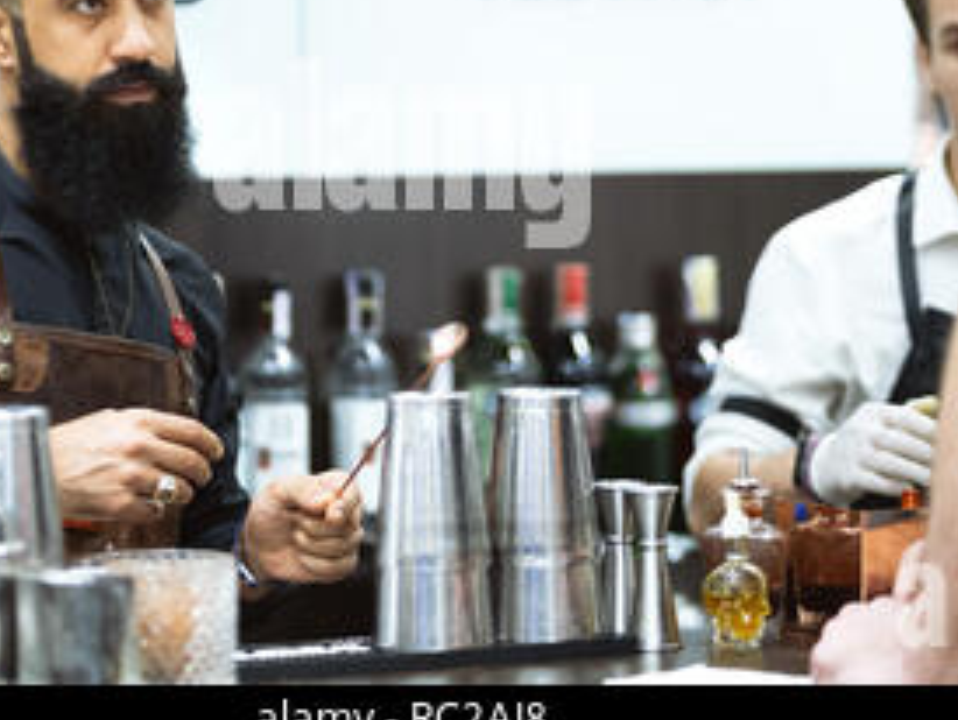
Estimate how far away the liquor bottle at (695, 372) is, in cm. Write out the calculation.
Endpoints: (702, 253), (682, 465)
Physical span: about 32.1 cm
Span in the image = sqrt((702 - 682)^2 + (465 - 253)^2) = 213 px
Focal length: about 2130 px
Depth = focal length * physical span / span in the image = 2130 * 32.1 / 213 = 321.0 cm
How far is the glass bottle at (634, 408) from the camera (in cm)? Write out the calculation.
Endpoints: (649, 312), (634, 480)
Physical span: about 24.7 cm
Span in the image = sqrt((649 - 634)^2 + (480 - 312)^2) = 169 px
Depth = focal length * physical span / span in the image = 2130 * 24.7 / 169 = 311.3 cm
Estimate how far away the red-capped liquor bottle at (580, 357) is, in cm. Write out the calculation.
Endpoints: (565, 261), (595, 456)
Physical span: about 28.4 cm
Span in the image = sqrt((595 - 565)^2 + (456 - 261)^2) = 197 px
Depth = focal length * physical span / span in the image = 2130 * 28.4 / 197 = 307.1 cm
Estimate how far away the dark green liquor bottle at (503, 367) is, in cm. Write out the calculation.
Endpoints: (508, 264), (484, 476)
Physical span: about 30.2 cm
Span in the image = sqrt((508 - 484)^2 + (476 - 264)^2) = 213 px
Depth = focal length * physical span / span in the image = 2130 * 30.2 / 213 = 302.0 cm
